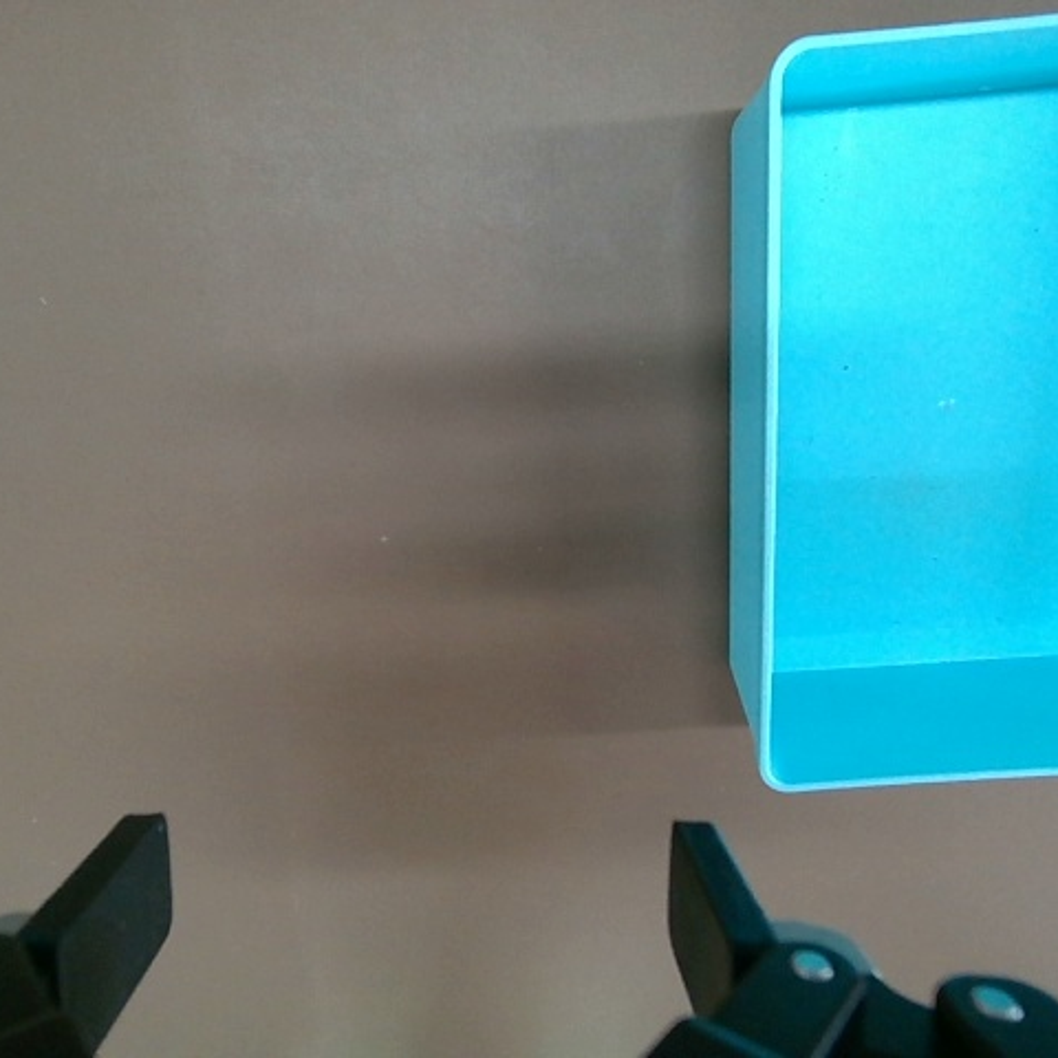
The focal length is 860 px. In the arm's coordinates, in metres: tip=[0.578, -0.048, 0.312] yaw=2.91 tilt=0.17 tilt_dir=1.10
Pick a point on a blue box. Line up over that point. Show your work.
Blue box: at (959, 192)
Spot straight below the gripper: (480, 483)
Error right in the image ≈ 0.235 m
Error up in the image ≈ 0.144 m
Image right, in the arm's axes = (cos(yaw), sin(yaw)) = (cos(2.91), sin(2.91)) = (-0.973, 0.230)
Image up, in the arm's axes = (-sin(yaw), cos(yaw)) = (-0.230, -0.973)
Move = error right · image right + error up · image up = 0.235 · (-0.973, 0.230) + 0.144 · (-0.230, -0.973) = (-0.262, -0.086) m
Goal = tip + move = (0.578, -0.048) + (-0.262, -0.086) = (0.316, -0.134) m
Distance to move = √((-0.262)² + (-0.086)²) = 0.276 m
Lined up before moving (within 0.02 m)? 0.276 ≥ 0.02, so no
